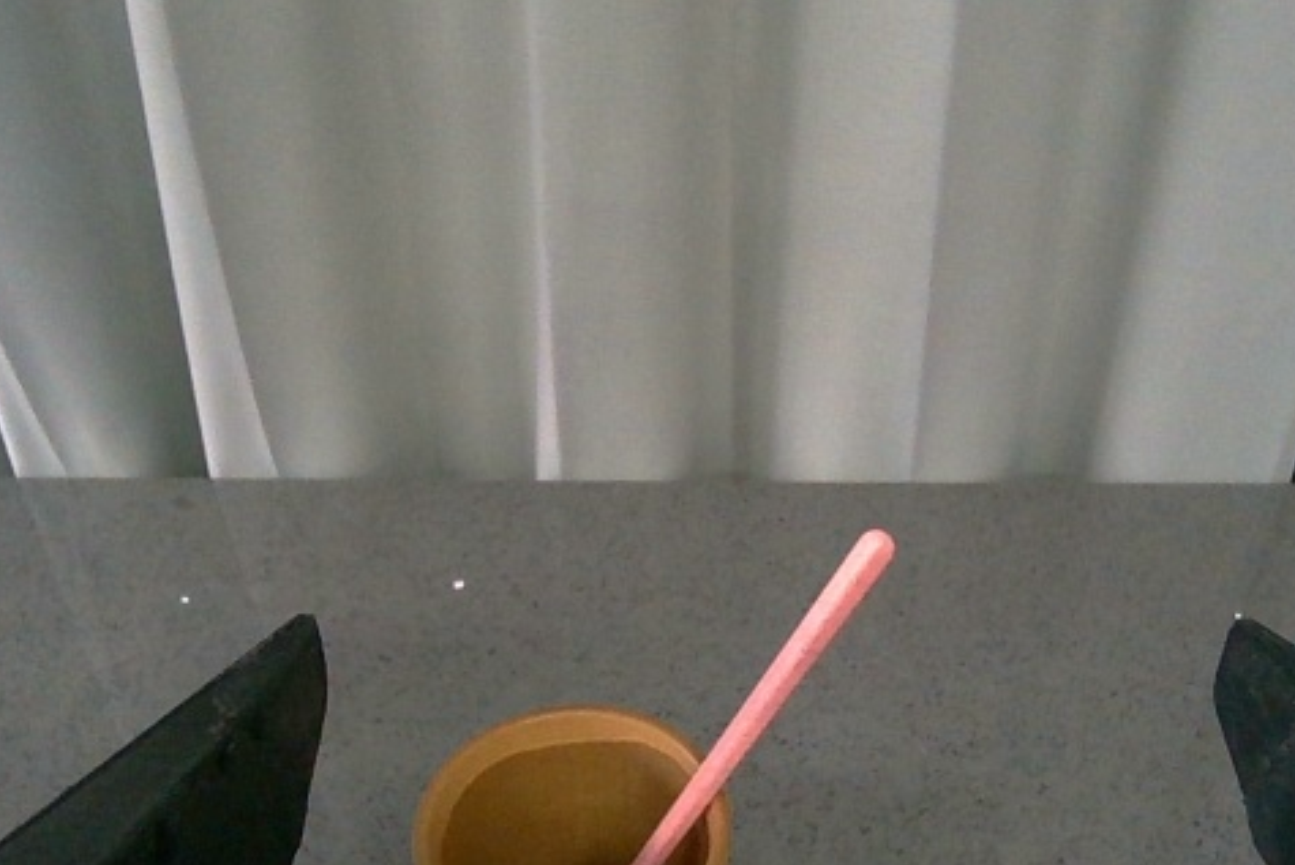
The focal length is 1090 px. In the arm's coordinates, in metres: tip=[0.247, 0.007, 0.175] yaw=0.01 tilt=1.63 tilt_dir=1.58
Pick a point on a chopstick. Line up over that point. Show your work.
Chopstick: at (742, 732)
Spot straight below the gripper: below the image
Offset right in the image ~ 0.008 m
Offset up in the image ~ 0.131 m
Image right, in the arm's axes = (cos(yaw), sin(yaw)) = (cos(0.01), sin(0.01)) = (1.000, 0.010)
Image up, in the arm's axes = (-sin(yaw), cos(yaw)) = (-0.010, 1.000)
Move = offset right * image right + offset up * image up = 0.008 * (1.000, 0.010) + 0.131 * (-0.010, 1.000) = (0.007, 0.131) m
Target = tip + move = (0.247, 0.007) + (0.007, 0.131) = (0.254, 0.138) m
Distance to move = sqrt(0.007**2 + 0.131**2) = 0.131 m
Lined up before moving (within 0.02 m)? 0.131 >= 0.02, so no
